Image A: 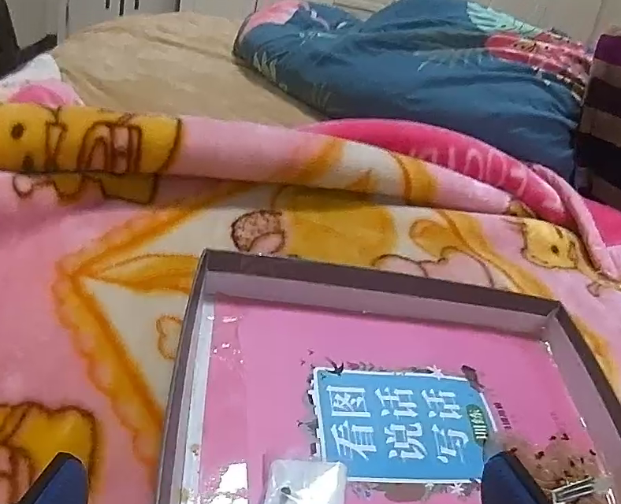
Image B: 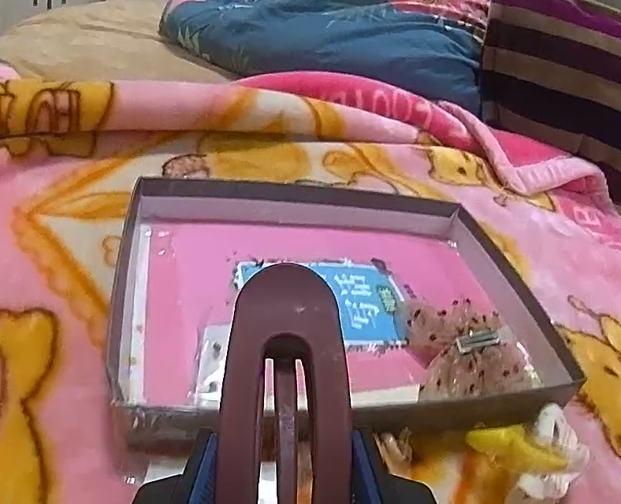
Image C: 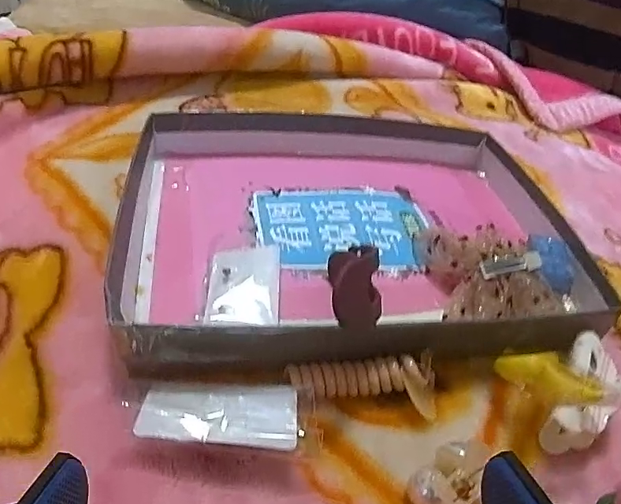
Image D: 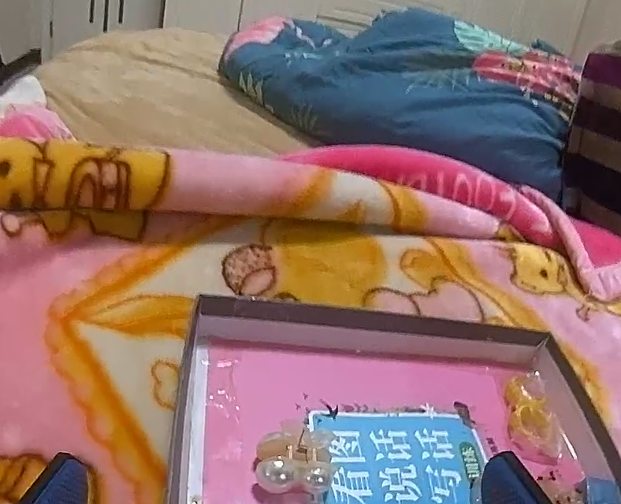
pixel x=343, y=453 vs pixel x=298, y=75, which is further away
Pixel x=298, y=75, it's more distant.

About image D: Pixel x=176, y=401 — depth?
10 in.

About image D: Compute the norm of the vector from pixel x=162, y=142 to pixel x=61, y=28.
About 112 in, straight-line.

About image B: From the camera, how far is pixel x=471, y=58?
It's about 28 in away.

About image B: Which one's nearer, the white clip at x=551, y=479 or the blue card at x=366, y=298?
It's the white clip.

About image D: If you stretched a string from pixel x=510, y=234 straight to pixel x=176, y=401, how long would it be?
It's about 19 in.

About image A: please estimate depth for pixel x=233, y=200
About 18 in from the camera.

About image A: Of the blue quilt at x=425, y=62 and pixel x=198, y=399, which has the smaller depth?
It's pixel x=198, y=399.

